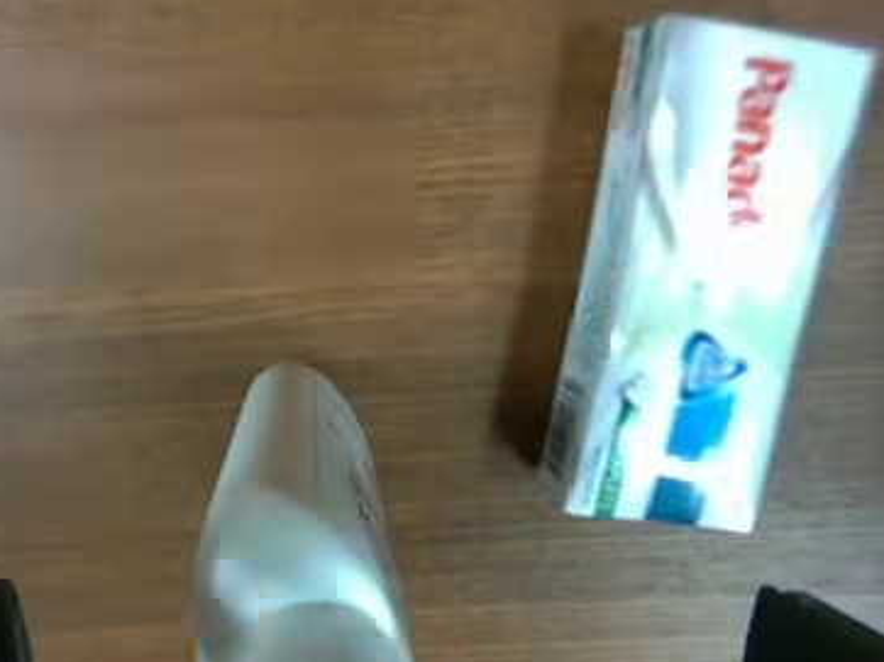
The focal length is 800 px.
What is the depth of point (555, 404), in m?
0.210
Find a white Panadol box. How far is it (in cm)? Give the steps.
Location: (697, 272)
Opposite edges: (656, 518), (755, 27)
Size in pixels = sqrt((755 - 656)^2 + (518 - 27)^2) = 501 px
True size: about 11.8 cm
Distance = focal length * true size / size in pixels = 800 * 11.8 / 501 = 18.8 cm
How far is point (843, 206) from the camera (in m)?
0.214
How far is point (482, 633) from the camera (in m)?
0.228
